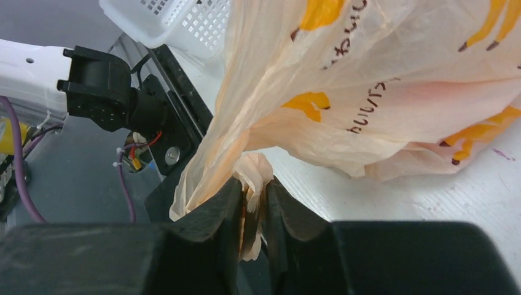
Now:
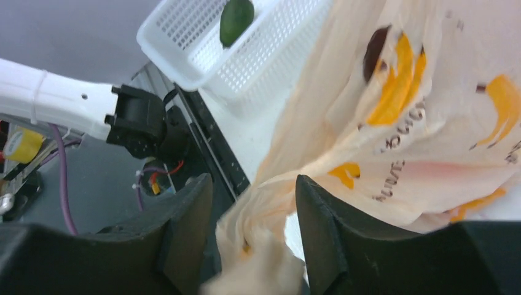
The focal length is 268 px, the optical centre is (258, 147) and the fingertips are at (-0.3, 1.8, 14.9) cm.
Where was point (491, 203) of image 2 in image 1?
[504, 130]
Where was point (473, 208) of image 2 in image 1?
[482, 138]
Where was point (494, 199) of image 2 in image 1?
[507, 124]
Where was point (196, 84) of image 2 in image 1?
[159, 39]
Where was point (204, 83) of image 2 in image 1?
[169, 37]
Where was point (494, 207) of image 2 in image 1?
[511, 138]
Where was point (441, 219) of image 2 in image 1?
[440, 156]
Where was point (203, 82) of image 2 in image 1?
[166, 36]
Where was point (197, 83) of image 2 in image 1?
[160, 37]
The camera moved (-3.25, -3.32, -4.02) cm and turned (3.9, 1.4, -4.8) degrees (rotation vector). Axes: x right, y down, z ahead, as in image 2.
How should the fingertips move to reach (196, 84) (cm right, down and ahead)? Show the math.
In image 1: (159, 39)
Lens distortion: small
Without the rotation = (159, 39) rotated by (-3.9, -1.4, 4.8) degrees = (163, 51)
Shift in x = 163 - 196 = -33 px
Pixels from centre = 163 - 258 = -95 px
Depth = (focal length · move right - pixels from centre · move ahead) / shift = (268 · (-3.25) - (-95) · (-4.02)) / (-33) = (-871 - 381.9) / (-33) = -1252.9 / (-33) = 38.0 cm
Right of the camera = (x - centre x) · depth / focal length = (196 - 258) · 38.0 / 268 = -8.8 cm
Down from the camera = (y - centre y) · depth / focal length = (84 - 147) · 38.0 / 268 = -8.9 cm
From the fingertips = (right, down, depth) - fingertips = (-8.8, -8.9, 38.0) - (-0.3, 1.8, 14.9) = (-8.5, -10.7, 23.1) cm
Between the fingers? no
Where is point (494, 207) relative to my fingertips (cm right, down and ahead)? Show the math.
In image 1: (511, 138)
Lens distortion: small
Without the rotation = (511, 138) rotated by (-3.9, -1.4, 4.8) degrees = (499, 177)
Shift in y = 177 - 207 = -30 px
Pixels from centre = 177 - 147 = 30 px
Depth = (focal length · move down - pixels from centre · move ahead) / shift = (268 · (-3.32) - 30 · (-4.02)) / (-30) = (-889.76 - (-120.6)) / (-30) = -769.16 / (-30) = 25.6 cm
Right of the camera ≈ 23.0 cm
Down from the camera ≈ 5.9 cm
From the fingertips = (right, down, depth) - fingertips = (23.0, 5.9, 25.6) - (-0.3, 1.8, 14.9) = (23.3, 4.1, 10.7) cm
Between the fingers? no
